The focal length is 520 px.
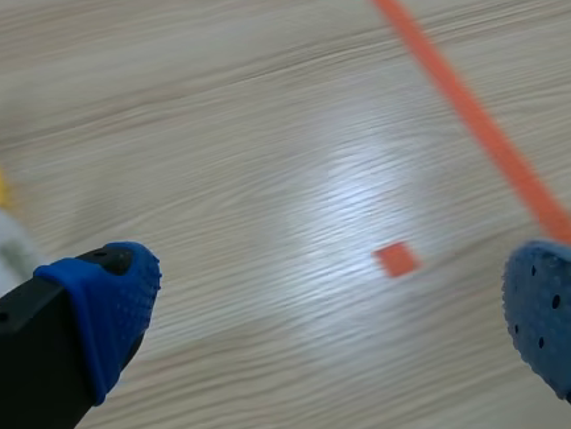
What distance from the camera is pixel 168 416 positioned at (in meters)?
0.253

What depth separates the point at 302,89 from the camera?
0.378 meters

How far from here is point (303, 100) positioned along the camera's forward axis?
1.217 feet

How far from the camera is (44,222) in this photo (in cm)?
31.8

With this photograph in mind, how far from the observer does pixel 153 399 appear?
0.847 ft

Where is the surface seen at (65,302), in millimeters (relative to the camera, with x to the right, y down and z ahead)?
(-38, 15, 89)

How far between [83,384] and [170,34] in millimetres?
364

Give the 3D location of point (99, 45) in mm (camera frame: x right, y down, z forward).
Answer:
(-143, -130, 408)

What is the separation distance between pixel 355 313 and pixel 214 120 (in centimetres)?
16.8

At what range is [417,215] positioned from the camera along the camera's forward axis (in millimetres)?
316

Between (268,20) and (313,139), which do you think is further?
(268,20)

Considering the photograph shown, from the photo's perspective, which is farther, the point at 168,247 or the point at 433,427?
the point at 168,247

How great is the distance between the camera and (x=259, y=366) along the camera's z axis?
266 millimetres

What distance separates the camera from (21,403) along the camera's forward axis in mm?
79

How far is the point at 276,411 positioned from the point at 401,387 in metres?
0.065

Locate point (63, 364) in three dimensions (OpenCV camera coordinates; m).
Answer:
(-0.039, 0.026, 0.089)

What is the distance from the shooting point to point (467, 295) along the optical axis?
286 mm

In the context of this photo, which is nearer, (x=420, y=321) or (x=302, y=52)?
(x=420, y=321)

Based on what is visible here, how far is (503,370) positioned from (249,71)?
264mm

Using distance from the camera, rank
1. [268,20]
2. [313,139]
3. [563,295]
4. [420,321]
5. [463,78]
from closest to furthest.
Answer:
[563,295] < [420,321] < [313,139] < [463,78] < [268,20]

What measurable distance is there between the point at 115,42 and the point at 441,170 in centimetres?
26.5

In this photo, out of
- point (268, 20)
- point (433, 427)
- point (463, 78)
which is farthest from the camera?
point (268, 20)

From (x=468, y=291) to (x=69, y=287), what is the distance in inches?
9.63
